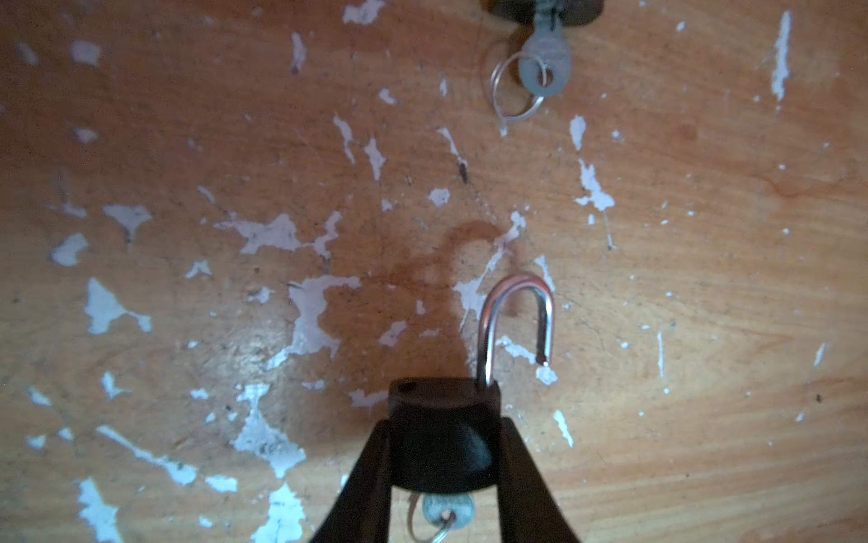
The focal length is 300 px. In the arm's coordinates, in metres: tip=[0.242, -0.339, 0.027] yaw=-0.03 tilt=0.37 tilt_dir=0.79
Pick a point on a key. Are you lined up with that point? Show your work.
Key: pixel (446, 510)
Where the gripper would land: (438, 437)
Error right in the picture ≈ 0.005 m
Error up in the picture ≈ -0.039 m
Picture right, in the arm's axes = (cos(yaw), sin(yaw)) = (cos(-0.03), sin(-0.03)) = (1.000, -0.030)
Picture up, in the arm's axes = (-sin(yaw), cos(yaw)) = (0.030, 1.000)
Move = error right * picture right + error up * picture up = 0.005 * (1.000, -0.030) + (-0.039) * (0.030, 1.000) = (0.004, -0.039) m
Target = tip + move = (0.242, -0.339) + (0.004, -0.039) = (0.246, -0.378) m
Length of the move = sqrt(0.004^2 + (-0.039)^2) = 0.039 m
Lined up (within 0.02 m)? 0.039 >= 0.02, so no
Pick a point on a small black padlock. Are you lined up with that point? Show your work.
Small black padlock: pixel (437, 403)
Where the gripper would land: (438, 437)
Error right in the picture ≈ -0.002 m
Error up in the picture ≈ 0.016 m
Picture right, in the arm's axes = (cos(yaw), sin(yaw)) = (cos(-0.03), sin(-0.03)) = (1.000, -0.030)
Picture up, in the arm's axes = (-sin(yaw), cos(yaw)) = (0.030, 1.000)
Move = error right * picture right + error up * picture up = -0.002 * (1.000, -0.030) + 0.016 * (0.030, 1.000) = (-0.002, 0.016) m
Target = tip + move = (0.242, -0.339) + (-0.002, 0.016) = (0.240, -0.323) m
Length of the move = sqrt((-0.002)^2 + 0.016^2) = 0.016 m
Lined up (within 0.02 m)? 0.016 < 0.02, so yes
